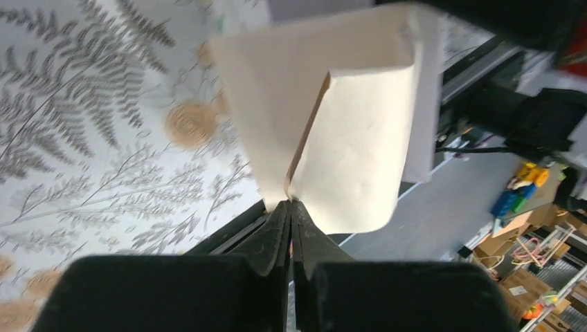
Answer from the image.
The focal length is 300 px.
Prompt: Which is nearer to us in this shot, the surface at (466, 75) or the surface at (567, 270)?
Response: The surface at (466, 75).

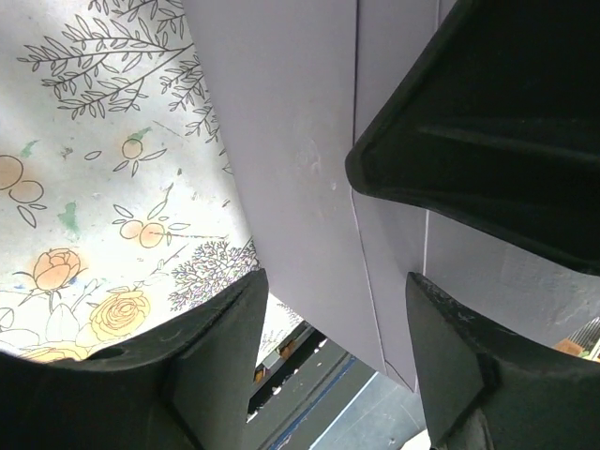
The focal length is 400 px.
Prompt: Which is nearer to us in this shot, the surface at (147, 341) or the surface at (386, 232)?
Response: The surface at (147, 341).

